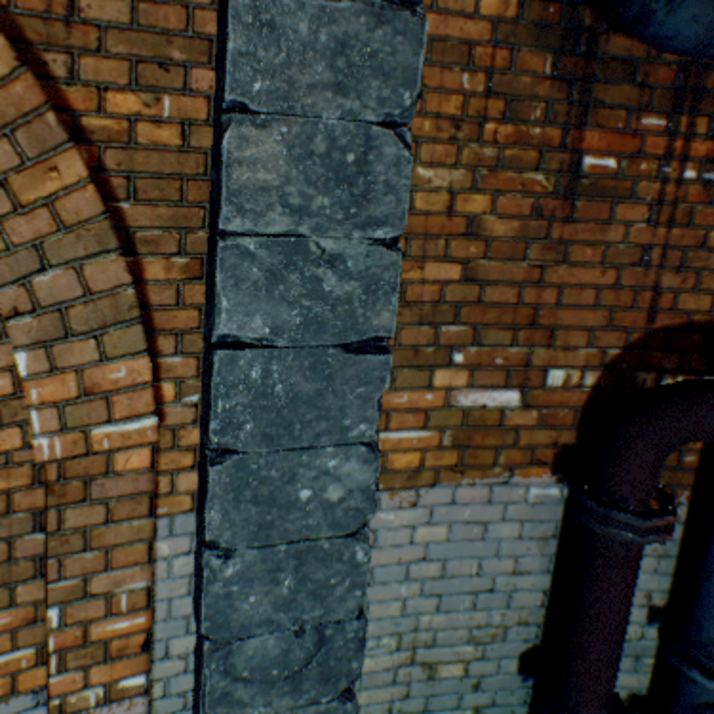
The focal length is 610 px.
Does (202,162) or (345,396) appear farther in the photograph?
(345,396)

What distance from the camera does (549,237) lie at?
2555 millimetres

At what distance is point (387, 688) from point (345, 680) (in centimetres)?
46

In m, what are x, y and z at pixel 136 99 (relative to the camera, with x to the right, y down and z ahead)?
(-0.71, -0.83, 1.80)

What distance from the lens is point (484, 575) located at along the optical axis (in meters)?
3.06

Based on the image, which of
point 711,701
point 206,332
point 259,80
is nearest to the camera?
point 259,80

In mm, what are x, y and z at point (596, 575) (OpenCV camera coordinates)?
(929, 838, 2706)

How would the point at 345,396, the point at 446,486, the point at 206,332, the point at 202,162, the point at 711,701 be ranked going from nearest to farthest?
1. the point at 202,162
2. the point at 206,332
3. the point at 345,396
4. the point at 446,486
5. the point at 711,701

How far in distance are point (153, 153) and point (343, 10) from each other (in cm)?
77

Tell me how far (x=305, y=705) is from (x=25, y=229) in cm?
218

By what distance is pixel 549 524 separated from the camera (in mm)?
3057

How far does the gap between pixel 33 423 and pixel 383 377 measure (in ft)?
3.97

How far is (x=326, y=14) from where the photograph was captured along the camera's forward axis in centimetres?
178

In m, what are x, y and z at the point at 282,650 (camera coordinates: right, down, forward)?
(-0.31, 1.12, 2.56)

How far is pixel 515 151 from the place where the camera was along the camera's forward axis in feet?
7.83

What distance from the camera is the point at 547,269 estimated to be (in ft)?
8.54

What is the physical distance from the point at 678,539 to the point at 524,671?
0.97 m

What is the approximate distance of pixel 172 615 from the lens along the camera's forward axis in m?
2.53

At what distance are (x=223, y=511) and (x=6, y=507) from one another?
0.75 m

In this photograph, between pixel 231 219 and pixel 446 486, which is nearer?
pixel 231 219

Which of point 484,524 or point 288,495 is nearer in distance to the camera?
point 288,495

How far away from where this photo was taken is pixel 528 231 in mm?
2522

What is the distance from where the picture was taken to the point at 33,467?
2.09 m
